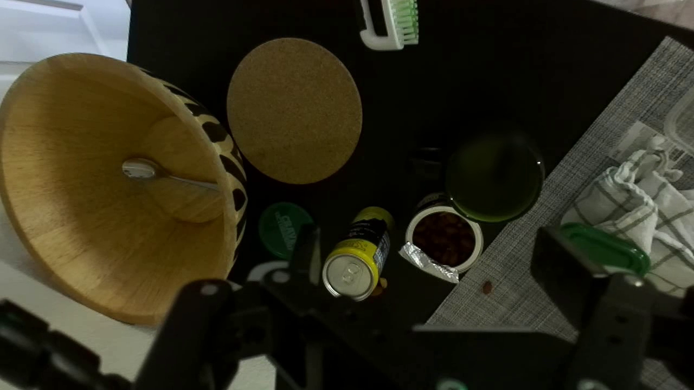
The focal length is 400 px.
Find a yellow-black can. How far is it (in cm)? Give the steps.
Pixel: (353, 267)
Edges: (336, 244), (385, 261)
Apparent size = √((385 − 336)² + (261 − 244)²) = 52 px
Real size ≈ 5.5 cm
Distance from the camera = focal length × real size / apparent size = 400 × 5.5 / 52 = 42.3 cm
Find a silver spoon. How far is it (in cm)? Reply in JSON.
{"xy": [141, 168], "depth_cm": 56.8}
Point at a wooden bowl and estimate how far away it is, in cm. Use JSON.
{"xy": [126, 236], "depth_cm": 55.8}
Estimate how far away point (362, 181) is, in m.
0.522
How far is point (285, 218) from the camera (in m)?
0.562
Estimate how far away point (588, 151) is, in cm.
44.2
